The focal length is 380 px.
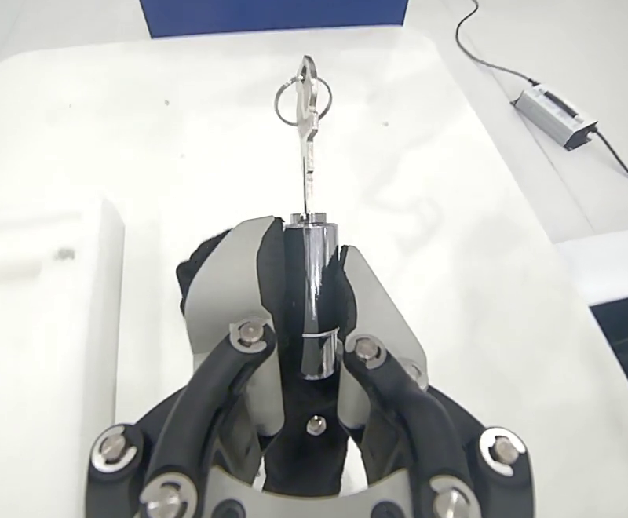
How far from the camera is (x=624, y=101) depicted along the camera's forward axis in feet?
4.891

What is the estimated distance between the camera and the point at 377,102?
0.446 metres

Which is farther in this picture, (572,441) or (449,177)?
(449,177)

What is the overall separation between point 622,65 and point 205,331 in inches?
90.17

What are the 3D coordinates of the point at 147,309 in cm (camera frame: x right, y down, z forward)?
(-13.4, 4.1, 30.0)

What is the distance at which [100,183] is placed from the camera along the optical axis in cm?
36.7

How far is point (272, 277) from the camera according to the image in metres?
0.105

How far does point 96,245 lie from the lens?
286 mm

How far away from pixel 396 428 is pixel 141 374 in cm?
24.9

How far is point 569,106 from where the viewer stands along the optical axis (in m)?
1.327

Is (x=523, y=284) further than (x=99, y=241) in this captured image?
Yes

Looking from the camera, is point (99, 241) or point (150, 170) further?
point (150, 170)

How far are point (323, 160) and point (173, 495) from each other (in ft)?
1.192

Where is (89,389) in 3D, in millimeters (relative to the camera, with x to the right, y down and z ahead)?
(-142, 83, 234)

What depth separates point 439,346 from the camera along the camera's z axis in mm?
292

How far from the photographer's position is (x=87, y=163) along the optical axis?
380 millimetres

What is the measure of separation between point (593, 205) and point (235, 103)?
49.52 inches

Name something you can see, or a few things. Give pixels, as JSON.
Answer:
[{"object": "silver key", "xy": [306, 125]}]
